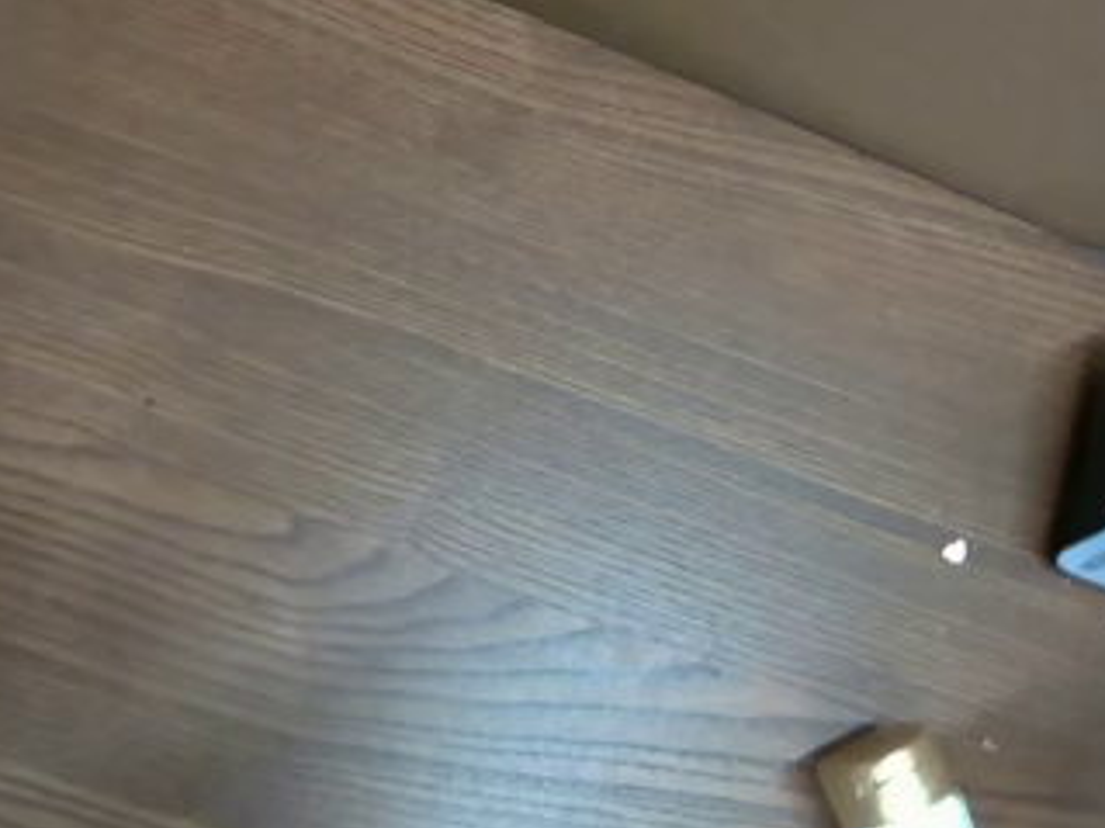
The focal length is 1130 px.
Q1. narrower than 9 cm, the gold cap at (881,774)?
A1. Yes.

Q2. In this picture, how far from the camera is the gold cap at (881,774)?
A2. ~0.44 m.

